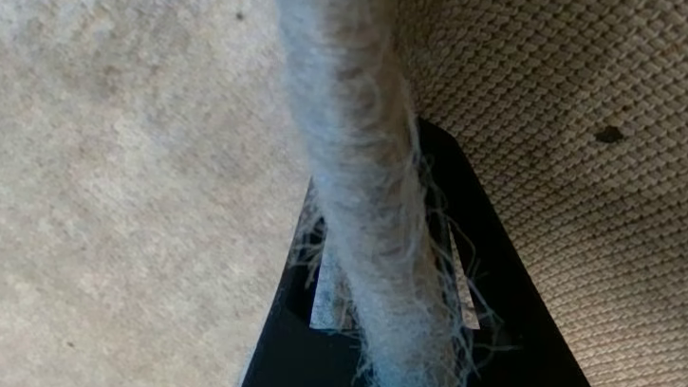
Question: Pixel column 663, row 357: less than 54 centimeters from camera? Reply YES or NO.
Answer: YES

